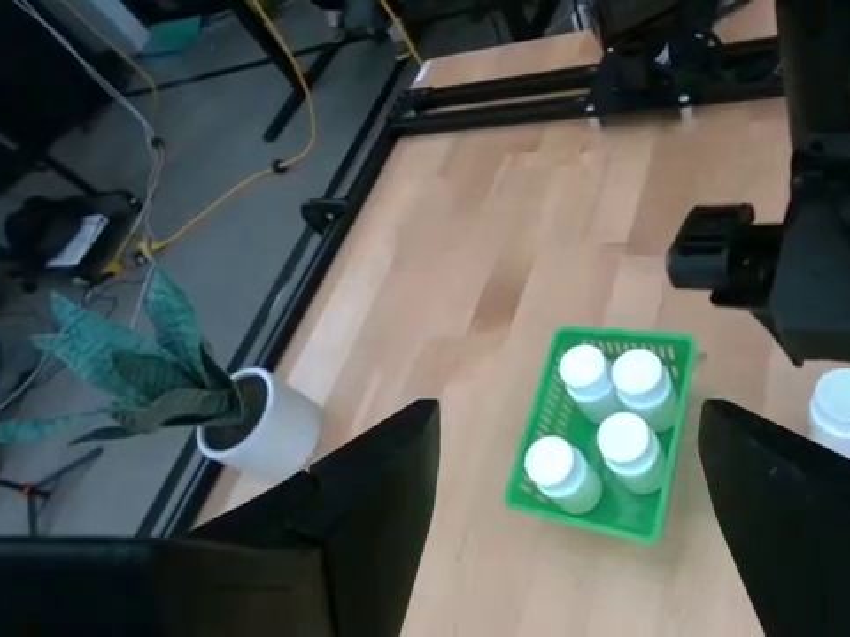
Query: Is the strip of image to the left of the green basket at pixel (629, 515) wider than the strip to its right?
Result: yes
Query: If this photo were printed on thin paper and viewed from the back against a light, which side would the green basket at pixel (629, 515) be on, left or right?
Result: left
